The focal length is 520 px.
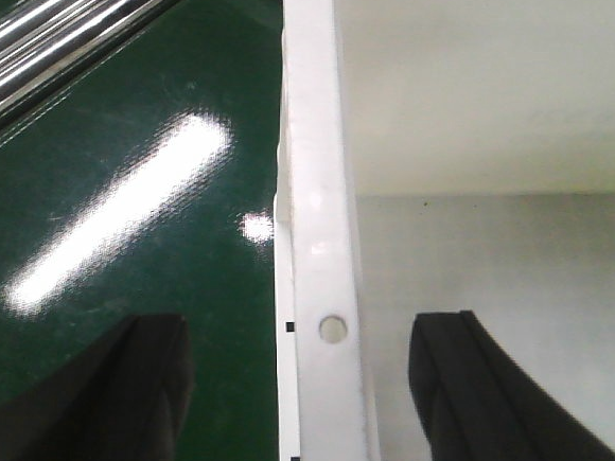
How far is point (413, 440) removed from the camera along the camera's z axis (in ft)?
1.035

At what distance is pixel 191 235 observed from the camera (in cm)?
35.8

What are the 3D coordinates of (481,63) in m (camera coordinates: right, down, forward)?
(0.077, -0.075, 0.234)

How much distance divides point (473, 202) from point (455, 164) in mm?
55

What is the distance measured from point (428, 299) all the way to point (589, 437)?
0.900 ft

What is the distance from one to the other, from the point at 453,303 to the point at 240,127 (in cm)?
19.7

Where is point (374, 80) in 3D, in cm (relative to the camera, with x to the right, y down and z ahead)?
(3.1, -7.0, 24.1)

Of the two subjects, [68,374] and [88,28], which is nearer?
[68,374]

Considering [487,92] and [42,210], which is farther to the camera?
[42,210]

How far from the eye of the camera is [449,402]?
0.084 m

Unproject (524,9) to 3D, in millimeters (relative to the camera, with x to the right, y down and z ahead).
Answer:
(84, -86, 203)

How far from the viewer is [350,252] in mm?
117

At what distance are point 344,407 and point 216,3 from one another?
0.403 metres

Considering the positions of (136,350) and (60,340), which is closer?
(136,350)

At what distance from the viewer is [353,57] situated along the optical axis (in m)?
0.224

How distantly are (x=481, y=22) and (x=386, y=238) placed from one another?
172 mm

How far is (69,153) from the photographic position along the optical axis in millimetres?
373

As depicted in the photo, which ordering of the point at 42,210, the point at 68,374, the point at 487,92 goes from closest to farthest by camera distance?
the point at 68,374 → the point at 487,92 → the point at 42,210

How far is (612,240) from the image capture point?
36.9cm

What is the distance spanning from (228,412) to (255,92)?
23.2 cm

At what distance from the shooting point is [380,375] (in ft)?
1.082

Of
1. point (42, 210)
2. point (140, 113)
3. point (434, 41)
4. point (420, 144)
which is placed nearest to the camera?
point (434, 41)

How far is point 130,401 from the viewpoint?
0.273 feet
